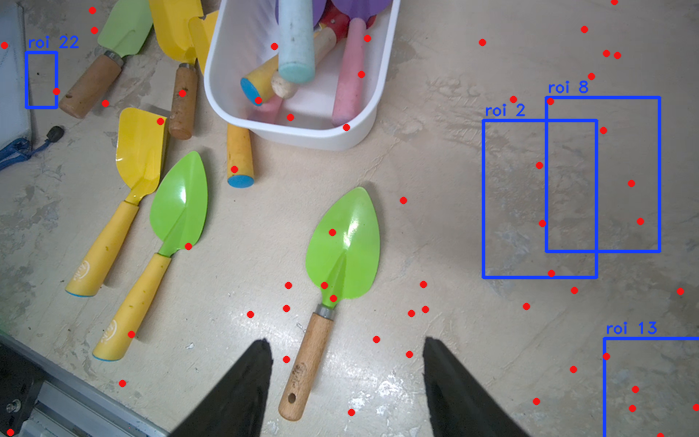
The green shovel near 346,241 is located 15.7 cm from the end effector's fingertips.
